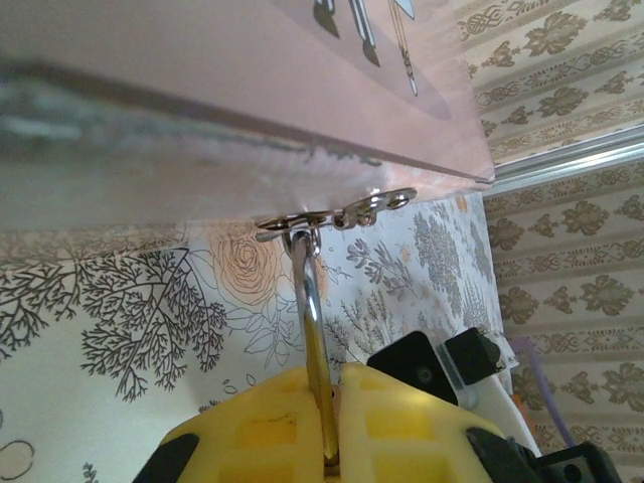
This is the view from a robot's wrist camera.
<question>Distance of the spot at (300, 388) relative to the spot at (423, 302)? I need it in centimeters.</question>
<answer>I get 26.2 cm.</answer>
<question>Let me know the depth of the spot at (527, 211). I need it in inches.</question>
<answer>I'd say 29.6 in.</answer>
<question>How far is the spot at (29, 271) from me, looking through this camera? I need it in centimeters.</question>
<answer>It's roughly 9.0 cm from the lens.</answer>
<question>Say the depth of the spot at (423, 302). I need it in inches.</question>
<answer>The depth is 12.8 in.</answer>
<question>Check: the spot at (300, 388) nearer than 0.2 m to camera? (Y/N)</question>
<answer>Y</answer>
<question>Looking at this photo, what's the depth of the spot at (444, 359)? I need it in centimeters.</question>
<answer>The camera is 18.8 cm from the spot at (444, 359).</answer>
